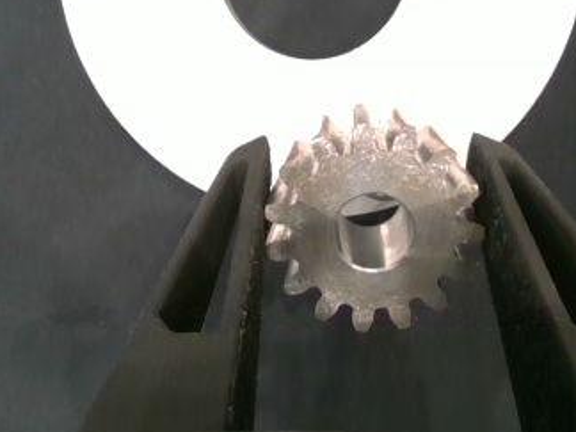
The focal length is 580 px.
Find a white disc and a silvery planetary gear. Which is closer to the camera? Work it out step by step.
White disc: at (484, 6), depth ≈ 14.5 cm
Silvery planetary gear: at (372, 239), depth ≈ 11.3 cm
Depths: 11.3 < 14.5
Closer: silvery planetary gear
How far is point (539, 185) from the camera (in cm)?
10.0
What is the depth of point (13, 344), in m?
0.187
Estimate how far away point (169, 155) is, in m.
0.163
